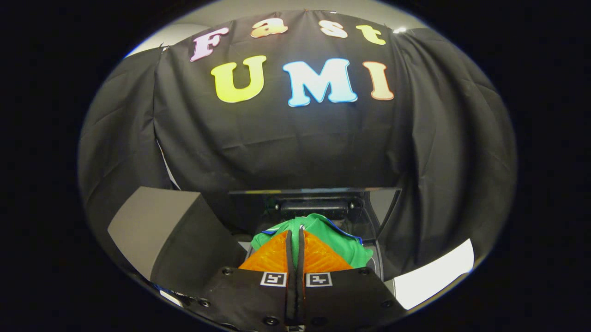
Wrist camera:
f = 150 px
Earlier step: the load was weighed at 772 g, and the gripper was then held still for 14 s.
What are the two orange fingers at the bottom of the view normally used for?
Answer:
Gripping objects
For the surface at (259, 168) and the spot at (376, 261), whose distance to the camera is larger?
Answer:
the surface at (259, 168)
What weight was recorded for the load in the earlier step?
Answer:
The load was recorded as weighing 772 g.
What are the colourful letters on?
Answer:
A black cloth
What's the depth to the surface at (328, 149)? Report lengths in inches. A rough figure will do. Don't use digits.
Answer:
thirty-one inches
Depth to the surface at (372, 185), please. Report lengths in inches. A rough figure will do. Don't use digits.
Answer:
thirty-seven inches
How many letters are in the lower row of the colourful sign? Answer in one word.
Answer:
Three
